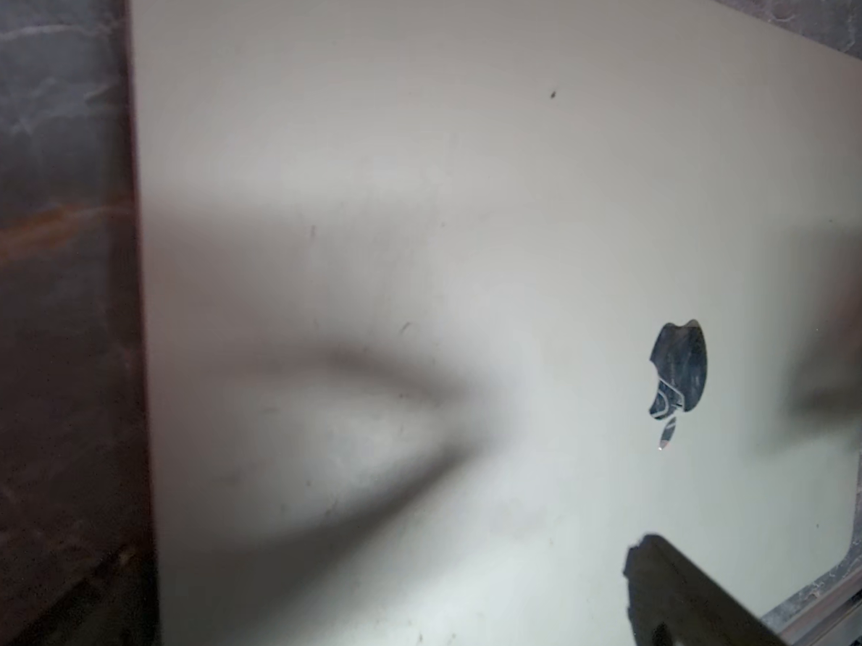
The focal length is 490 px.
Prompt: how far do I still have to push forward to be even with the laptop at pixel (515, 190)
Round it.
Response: About 2 in, forward only.

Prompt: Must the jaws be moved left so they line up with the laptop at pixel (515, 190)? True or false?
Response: false

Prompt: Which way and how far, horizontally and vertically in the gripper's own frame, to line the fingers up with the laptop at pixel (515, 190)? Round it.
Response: You'd move 1 in right and 2 in up.

